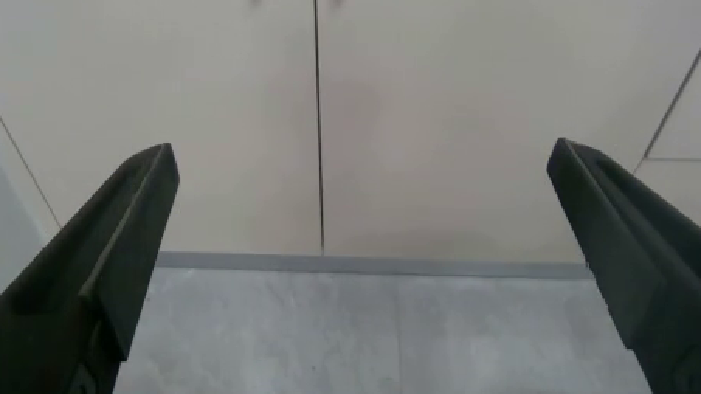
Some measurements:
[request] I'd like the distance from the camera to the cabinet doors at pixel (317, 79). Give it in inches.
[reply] 18.8 in, roughly.
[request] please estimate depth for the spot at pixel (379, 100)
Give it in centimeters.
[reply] Maybe 49.3 cm.
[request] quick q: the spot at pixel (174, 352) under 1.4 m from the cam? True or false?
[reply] true
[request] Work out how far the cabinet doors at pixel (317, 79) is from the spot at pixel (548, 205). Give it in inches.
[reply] Roughly 12.2 in.
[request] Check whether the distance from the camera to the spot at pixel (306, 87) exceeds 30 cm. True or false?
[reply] true
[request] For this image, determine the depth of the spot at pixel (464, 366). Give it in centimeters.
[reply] Maybe 72.2 cm.
